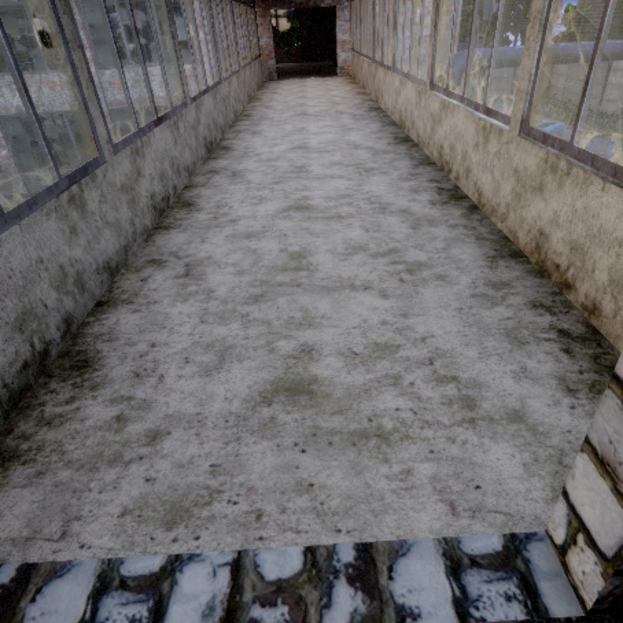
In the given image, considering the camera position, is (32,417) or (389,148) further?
(389,148)

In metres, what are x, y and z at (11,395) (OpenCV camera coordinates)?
(-1.63, 0.47, 2.41)

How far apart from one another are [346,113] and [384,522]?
10.2 metres

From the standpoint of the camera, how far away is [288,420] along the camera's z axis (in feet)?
7.24

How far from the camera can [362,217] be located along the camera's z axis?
15.2 feet

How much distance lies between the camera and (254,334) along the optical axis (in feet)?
9.54

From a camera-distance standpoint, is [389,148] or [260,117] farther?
[260,117]

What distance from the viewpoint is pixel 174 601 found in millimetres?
1478

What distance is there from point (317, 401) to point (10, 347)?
5.61ft

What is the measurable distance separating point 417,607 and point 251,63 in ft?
52.3

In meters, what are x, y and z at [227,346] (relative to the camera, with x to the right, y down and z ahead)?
(-0.54, 0.23, 2.81)

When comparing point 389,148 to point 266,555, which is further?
point 389,148

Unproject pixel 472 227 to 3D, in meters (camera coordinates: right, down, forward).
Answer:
(1.54, -0.79, 4.22)

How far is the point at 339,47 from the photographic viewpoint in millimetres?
17509

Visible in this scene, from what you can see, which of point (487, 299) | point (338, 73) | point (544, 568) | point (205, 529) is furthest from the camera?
point (338, 73)

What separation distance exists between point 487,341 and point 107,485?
2212mm

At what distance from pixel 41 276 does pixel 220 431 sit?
158cm

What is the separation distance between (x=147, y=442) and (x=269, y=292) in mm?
1536

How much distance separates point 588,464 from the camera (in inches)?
51.7

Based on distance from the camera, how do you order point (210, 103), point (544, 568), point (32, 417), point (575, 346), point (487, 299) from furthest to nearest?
point (210, 103) → point (487, 299) → point (575, 346) → point (32, 417) → point (544, 568)

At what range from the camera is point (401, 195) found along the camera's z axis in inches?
203

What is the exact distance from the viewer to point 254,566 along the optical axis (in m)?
1.57

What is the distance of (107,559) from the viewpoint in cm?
163
